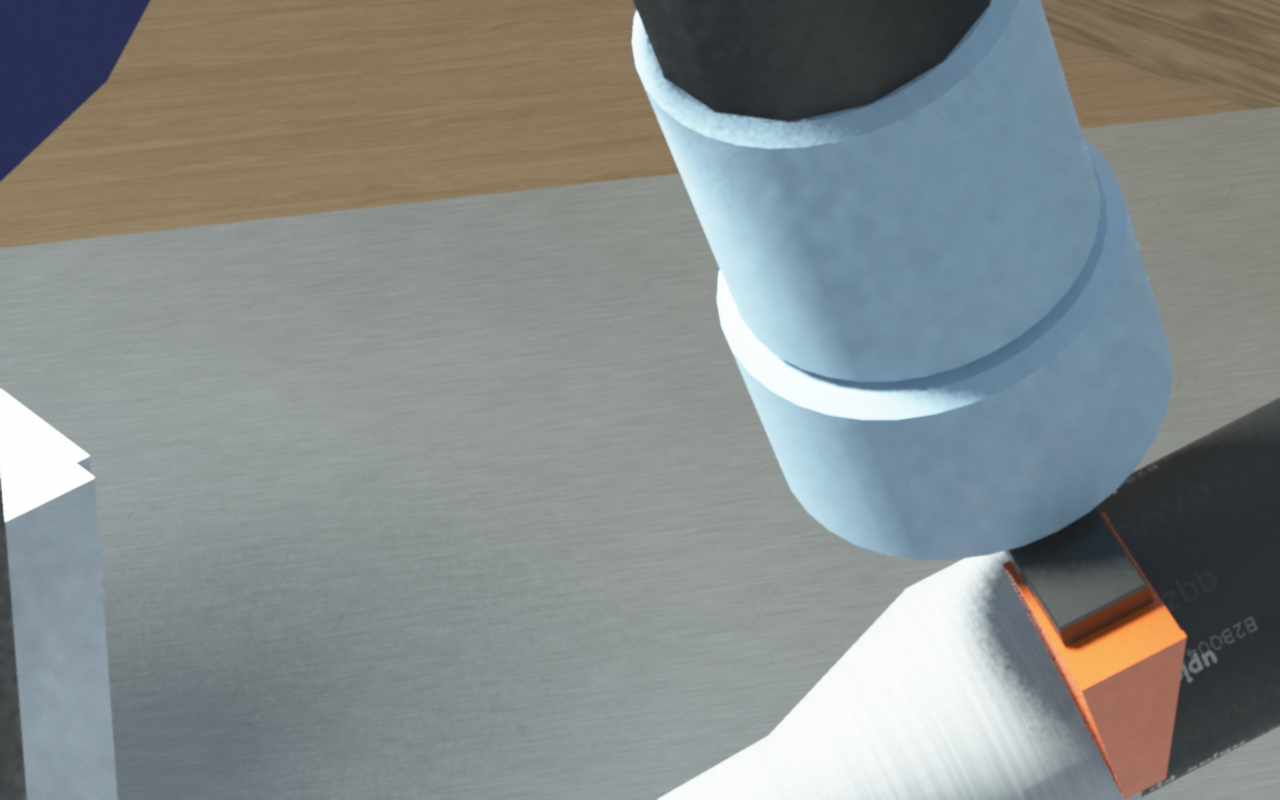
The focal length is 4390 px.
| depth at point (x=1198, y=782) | 1.21 meters |
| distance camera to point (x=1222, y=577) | 0.88 meters |
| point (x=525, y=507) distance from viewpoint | 1.30 meters |
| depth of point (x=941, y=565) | 1.28 meters |
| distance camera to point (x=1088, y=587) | 0.81 meters |
